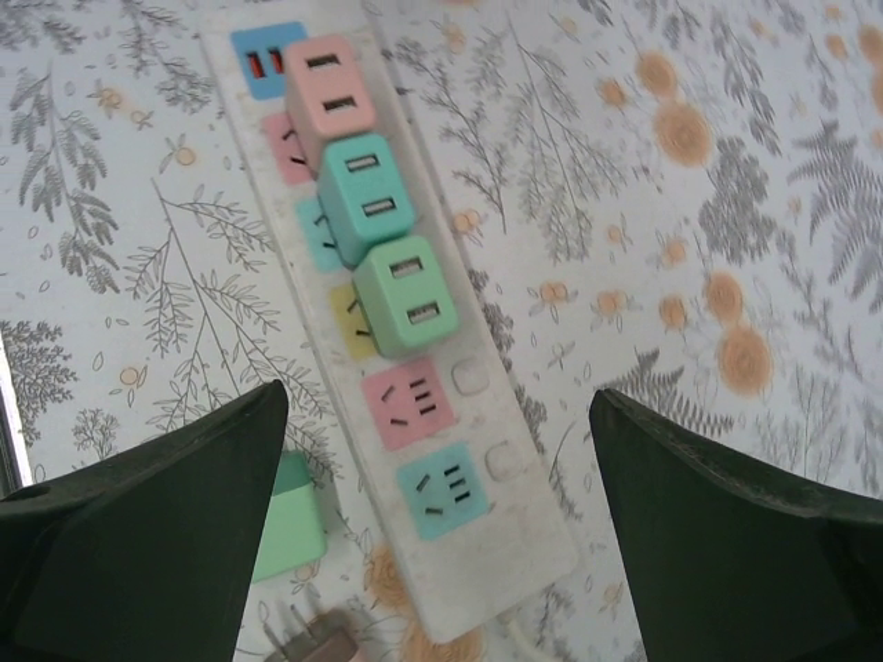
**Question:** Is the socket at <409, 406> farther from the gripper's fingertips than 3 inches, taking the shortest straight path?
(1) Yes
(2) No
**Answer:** (1) Yes

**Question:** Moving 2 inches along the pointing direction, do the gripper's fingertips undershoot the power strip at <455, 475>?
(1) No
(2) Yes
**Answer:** (1) No

